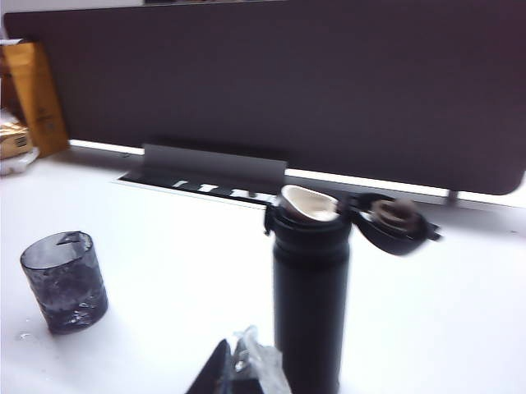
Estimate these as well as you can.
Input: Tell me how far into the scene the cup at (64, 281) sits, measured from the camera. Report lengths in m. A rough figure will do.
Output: ~0.41 metres
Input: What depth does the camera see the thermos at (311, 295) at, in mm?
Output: ~281 millimetres
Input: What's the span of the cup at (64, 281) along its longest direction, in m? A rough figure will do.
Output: ~0.12 metres
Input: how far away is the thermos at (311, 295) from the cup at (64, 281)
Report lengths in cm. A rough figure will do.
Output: ~29 centimetres
